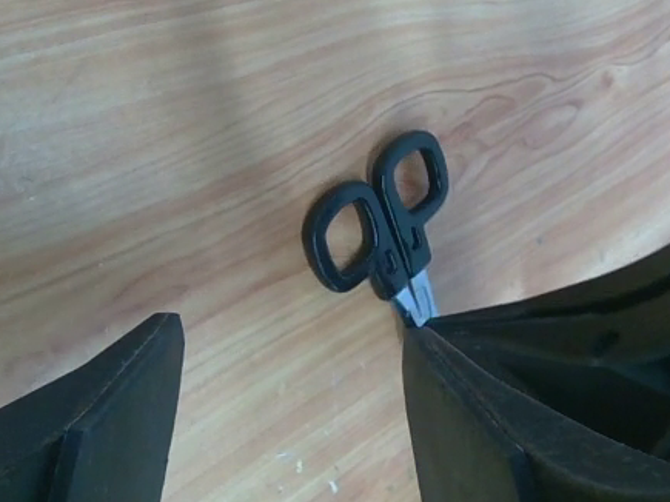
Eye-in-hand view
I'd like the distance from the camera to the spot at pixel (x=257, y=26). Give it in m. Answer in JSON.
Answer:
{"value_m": 0.178}
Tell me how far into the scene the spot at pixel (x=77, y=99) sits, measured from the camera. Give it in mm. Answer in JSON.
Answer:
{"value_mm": 147}
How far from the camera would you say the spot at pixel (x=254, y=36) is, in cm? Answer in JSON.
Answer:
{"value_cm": 17.7}
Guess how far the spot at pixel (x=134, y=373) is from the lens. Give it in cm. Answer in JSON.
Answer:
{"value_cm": 10.6}
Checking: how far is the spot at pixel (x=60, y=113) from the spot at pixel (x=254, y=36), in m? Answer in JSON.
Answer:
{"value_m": 0.058}
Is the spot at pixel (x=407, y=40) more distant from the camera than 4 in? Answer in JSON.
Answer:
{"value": true}
